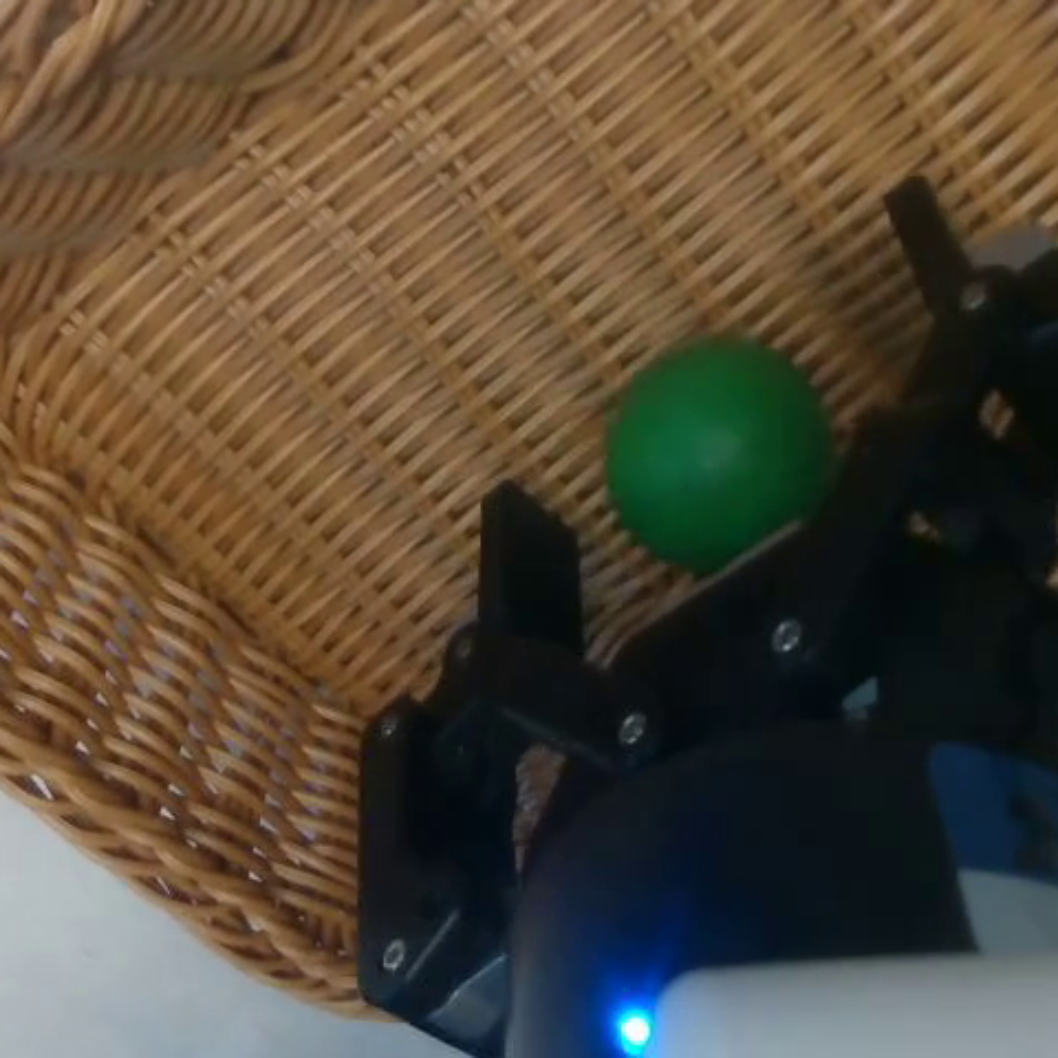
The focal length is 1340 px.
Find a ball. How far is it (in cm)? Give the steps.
Pixel: (715, 448)
Endpoints: (617, 509), (814, 386)
Size in the image = √((814 - 617)² + (509 - 386)²) = 232 px
Actual size ≈ 4.4 cm
Distance = focal length · actual size / size in the image = 1340 · 4.4 / 232 = 25.4 cm
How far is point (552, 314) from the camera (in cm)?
26.8
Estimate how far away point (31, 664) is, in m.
0.264
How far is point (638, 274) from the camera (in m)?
0.265
